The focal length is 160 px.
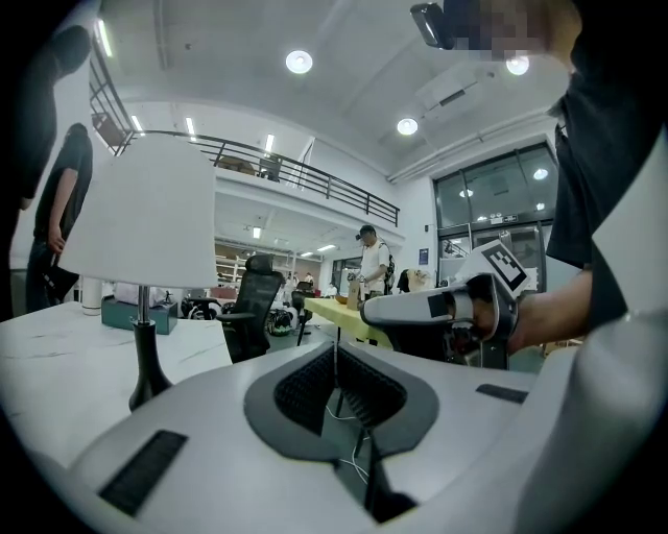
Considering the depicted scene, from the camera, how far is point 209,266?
0.162 m

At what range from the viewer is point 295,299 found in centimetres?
317.5

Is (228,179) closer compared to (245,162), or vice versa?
(228,179)

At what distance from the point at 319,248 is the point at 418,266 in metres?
3.257

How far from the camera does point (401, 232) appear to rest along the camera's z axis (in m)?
4.682

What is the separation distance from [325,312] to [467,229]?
4.194 m

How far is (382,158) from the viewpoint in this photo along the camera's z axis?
4660 millimetres

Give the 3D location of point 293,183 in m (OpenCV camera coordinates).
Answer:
(-0.888, -1.867, 3.235)

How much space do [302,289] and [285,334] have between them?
1054 millimetres

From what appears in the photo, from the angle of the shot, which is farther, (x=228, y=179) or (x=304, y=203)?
(x=304, y=203)

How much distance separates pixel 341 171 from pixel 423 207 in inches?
104.03

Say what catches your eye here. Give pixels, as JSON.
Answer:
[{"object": "teal box", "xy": [132, 312]}, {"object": "shade", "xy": [145, 214]}]

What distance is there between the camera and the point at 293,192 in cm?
300.0

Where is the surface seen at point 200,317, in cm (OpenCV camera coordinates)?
(-174.7, 67.5, 167.2)

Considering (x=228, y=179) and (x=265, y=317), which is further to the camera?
(x=228, y=179)

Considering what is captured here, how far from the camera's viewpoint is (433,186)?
13.743ft

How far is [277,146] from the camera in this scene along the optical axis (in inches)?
181.63

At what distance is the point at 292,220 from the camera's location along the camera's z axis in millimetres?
3852
